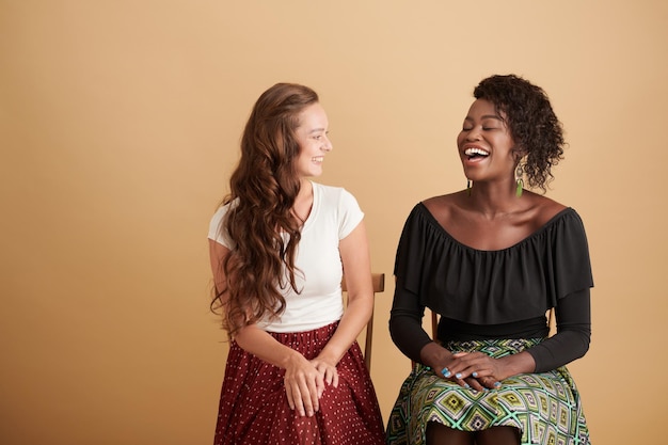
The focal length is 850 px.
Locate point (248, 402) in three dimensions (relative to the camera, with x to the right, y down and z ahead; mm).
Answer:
(-226, 475, 2246)

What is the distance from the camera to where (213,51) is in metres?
3.15

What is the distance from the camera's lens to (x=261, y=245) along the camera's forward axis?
2.25 m

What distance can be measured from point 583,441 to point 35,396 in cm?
218

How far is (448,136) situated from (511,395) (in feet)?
4.22

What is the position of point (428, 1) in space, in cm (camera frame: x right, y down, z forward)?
(34, -80, 307)

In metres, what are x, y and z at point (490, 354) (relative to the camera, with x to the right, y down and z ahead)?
(0.42, 0.36, 2.29)

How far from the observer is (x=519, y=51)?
3059 mm

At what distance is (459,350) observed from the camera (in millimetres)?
2367

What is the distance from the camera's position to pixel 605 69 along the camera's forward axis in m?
3.04

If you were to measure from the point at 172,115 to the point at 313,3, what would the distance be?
26.4 inches

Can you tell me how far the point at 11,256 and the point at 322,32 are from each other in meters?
1.48

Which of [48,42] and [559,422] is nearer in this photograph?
[559,422]

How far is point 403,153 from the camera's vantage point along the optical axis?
3137 millimetres

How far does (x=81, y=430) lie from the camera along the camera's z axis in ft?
11.2

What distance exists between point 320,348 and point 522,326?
1.86 ft

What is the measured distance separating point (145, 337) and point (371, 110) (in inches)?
49.6

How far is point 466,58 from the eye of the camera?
308cm

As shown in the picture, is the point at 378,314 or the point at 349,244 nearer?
the point at 349,244

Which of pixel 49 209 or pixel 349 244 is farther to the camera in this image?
pixel 49 209

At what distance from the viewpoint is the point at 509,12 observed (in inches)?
120
